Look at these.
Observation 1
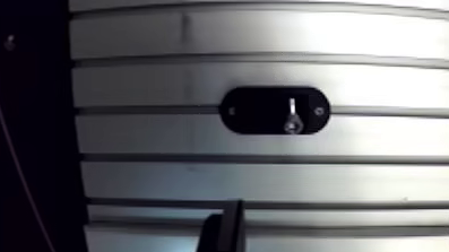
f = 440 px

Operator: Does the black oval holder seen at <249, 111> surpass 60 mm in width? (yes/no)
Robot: no
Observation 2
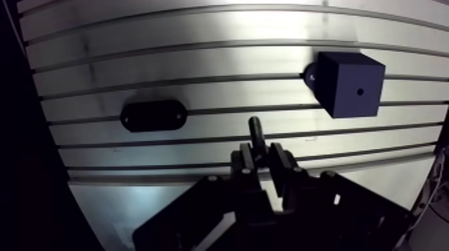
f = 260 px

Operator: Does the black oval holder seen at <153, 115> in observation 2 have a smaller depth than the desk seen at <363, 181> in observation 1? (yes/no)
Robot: yes
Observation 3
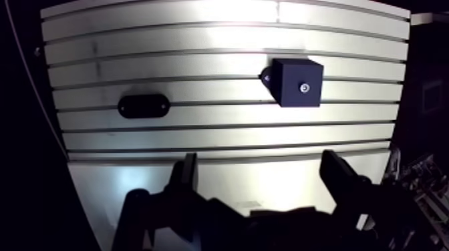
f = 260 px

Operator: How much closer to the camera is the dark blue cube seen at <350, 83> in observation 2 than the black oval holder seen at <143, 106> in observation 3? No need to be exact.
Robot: 185 mm
